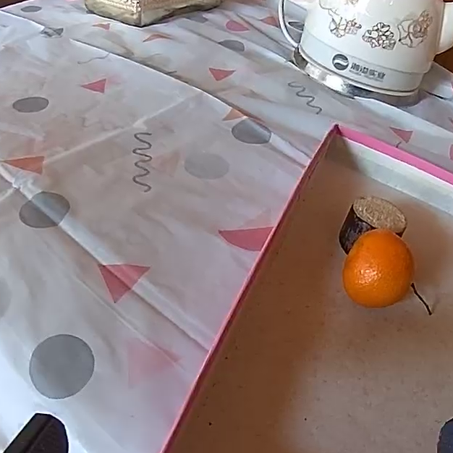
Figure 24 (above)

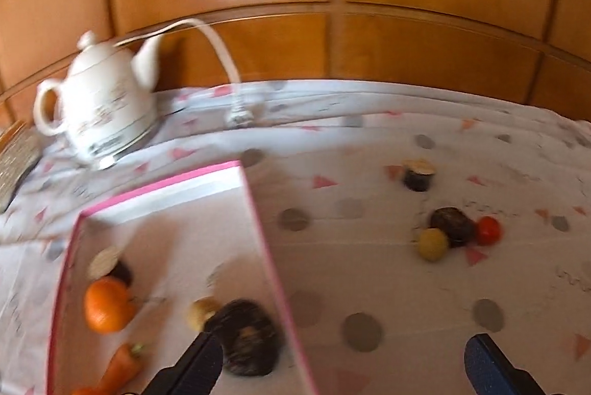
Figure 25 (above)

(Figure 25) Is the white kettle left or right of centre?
left

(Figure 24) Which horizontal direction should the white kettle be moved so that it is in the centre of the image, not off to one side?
left

